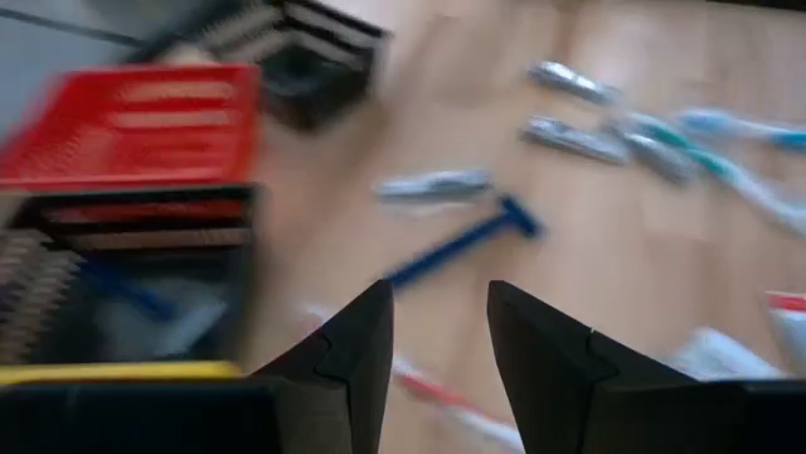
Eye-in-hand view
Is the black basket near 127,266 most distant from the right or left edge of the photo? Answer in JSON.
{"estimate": "right"}

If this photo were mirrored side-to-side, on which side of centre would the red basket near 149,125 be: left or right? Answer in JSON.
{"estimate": "right"}

